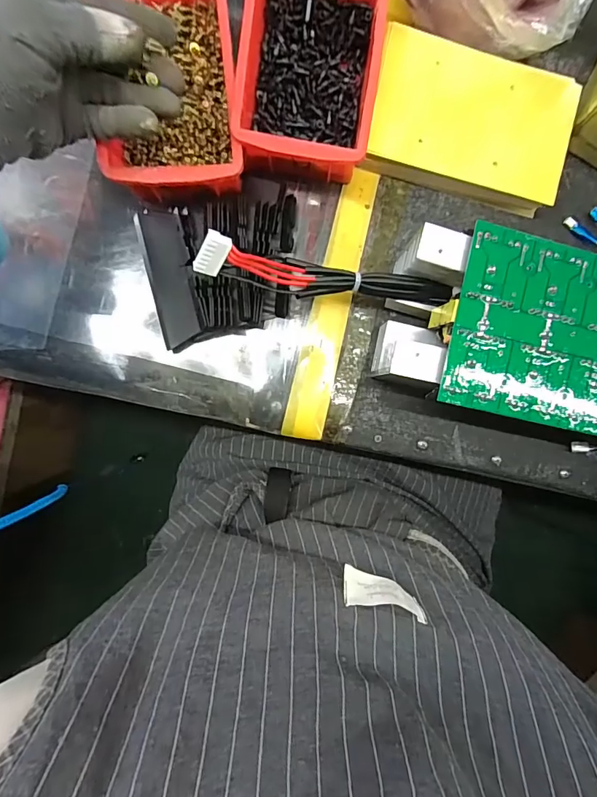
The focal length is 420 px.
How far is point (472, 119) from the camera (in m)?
0.330
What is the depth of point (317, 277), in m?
0.286
